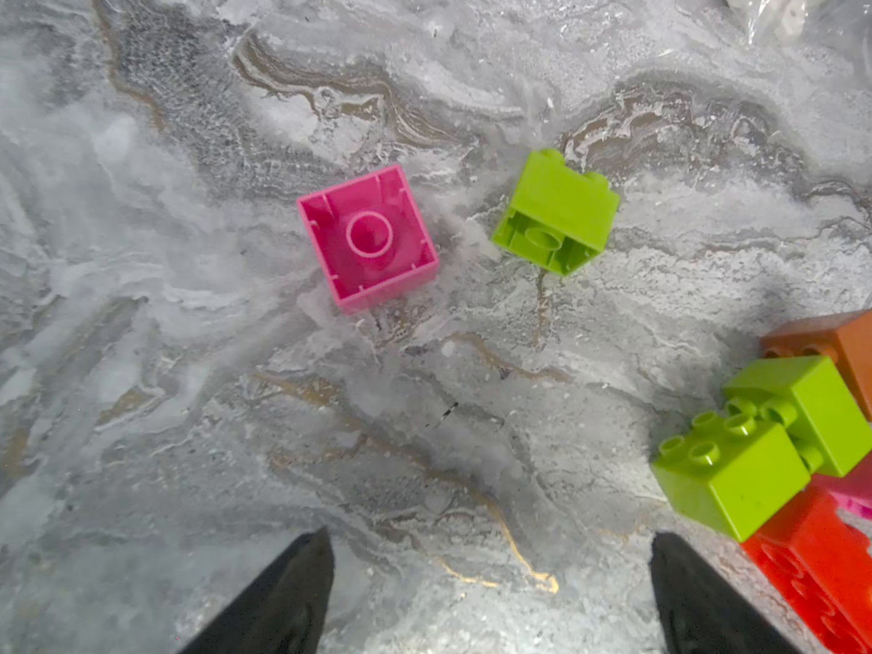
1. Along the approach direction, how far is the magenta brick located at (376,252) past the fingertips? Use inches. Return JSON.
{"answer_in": 2.5}
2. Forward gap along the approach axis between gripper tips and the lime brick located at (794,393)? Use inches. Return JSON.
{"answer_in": 1.9}
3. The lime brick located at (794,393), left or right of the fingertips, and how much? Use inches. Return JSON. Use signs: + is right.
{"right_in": 3.8}
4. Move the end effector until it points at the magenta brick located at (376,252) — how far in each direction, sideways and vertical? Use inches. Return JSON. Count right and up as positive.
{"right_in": -1.4, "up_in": 1.9}
